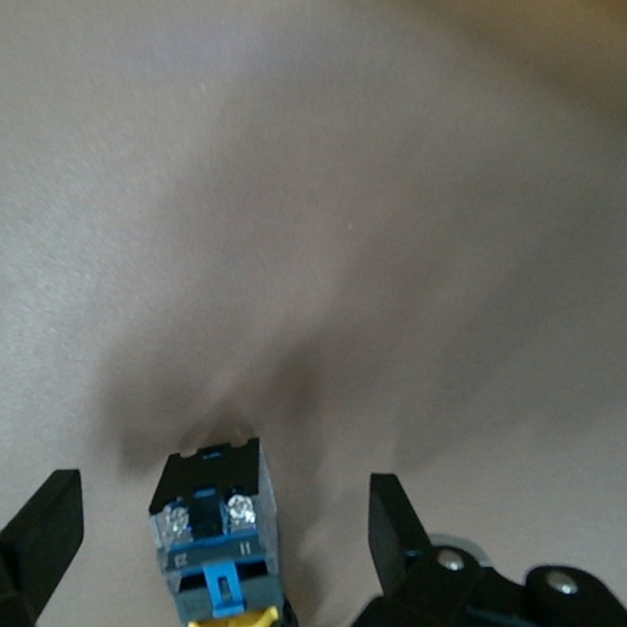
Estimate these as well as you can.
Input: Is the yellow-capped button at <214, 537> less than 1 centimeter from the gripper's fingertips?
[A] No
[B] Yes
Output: [A]
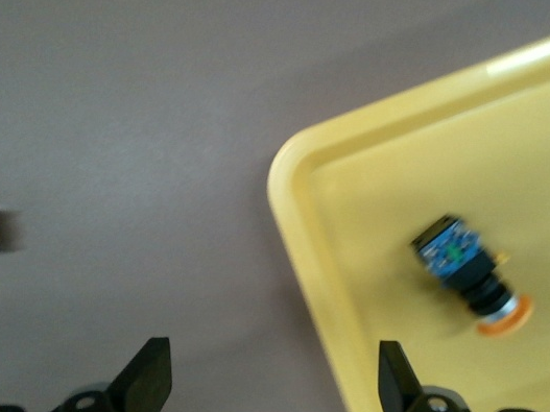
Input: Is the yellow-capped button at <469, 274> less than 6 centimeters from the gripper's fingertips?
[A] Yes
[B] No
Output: [B]
